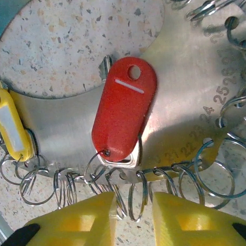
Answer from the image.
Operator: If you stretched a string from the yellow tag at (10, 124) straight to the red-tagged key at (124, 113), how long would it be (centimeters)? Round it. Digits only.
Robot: 8
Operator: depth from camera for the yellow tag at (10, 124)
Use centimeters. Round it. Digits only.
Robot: 13
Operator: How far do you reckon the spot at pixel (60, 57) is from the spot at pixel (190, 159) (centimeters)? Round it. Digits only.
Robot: 8
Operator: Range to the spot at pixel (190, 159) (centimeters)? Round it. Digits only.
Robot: 9
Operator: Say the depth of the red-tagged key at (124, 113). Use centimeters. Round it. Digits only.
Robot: 9
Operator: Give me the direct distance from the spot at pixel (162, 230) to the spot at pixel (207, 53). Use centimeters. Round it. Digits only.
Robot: 6
